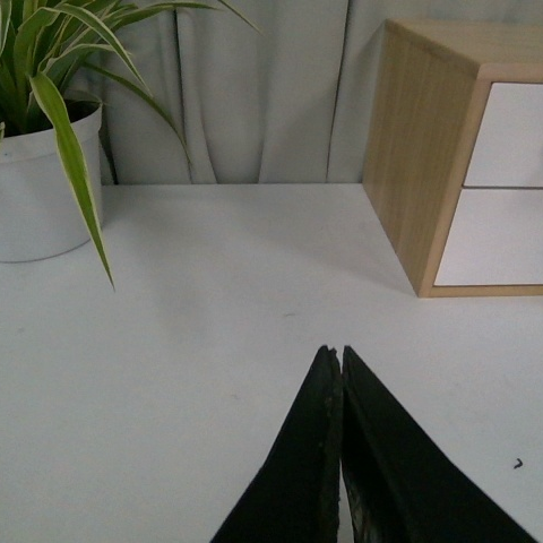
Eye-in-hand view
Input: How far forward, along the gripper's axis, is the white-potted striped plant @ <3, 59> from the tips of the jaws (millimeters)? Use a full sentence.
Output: Along where the gripper points, the separation between its tips and the white-potted striped plant @ <3, 59> is 308 mm.
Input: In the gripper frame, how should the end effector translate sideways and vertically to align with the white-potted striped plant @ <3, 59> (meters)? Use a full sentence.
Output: To line the gripper up with the white-potted striped plant @ <3, 59> in its own frame, it should move 0.229 m left and 0.040 m up.
